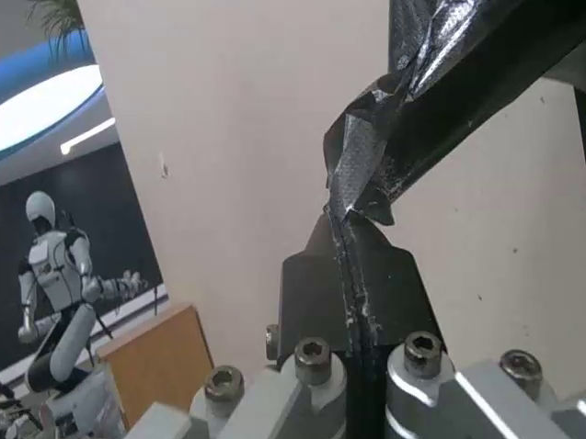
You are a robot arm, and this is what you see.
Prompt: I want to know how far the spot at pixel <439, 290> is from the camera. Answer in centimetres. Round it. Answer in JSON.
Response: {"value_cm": 57}

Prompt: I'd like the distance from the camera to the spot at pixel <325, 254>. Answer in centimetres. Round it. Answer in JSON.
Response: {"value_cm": 13}

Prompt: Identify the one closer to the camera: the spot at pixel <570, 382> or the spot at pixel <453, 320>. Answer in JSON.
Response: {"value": "spot at pixel <570, 382>"}

